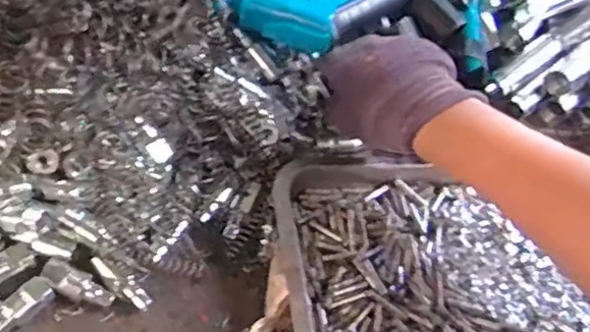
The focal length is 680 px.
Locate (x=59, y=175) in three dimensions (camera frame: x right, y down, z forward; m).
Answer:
(-0.180, 0.007, 0.501)

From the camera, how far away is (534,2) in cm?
66.4

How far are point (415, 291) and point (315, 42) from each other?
0.653 ft

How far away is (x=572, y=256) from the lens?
0.439m

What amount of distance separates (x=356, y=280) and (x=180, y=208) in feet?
0.460

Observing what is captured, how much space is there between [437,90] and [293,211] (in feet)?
0.429

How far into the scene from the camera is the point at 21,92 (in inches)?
18.13

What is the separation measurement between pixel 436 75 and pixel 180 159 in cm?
19.3

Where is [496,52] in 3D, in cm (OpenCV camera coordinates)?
(18.2, -10.4, 68.3)

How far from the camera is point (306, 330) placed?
1.489 feet

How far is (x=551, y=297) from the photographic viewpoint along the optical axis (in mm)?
530

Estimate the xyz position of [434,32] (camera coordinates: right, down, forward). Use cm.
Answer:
(11.4, -11.2, 61.5)

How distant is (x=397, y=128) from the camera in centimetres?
49.8

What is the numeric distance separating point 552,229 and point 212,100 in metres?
0.242

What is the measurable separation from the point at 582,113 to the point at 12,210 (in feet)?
1.617

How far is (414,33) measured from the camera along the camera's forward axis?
1.928ft

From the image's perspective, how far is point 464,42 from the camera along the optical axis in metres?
0.632

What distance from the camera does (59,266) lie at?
1.500 feet
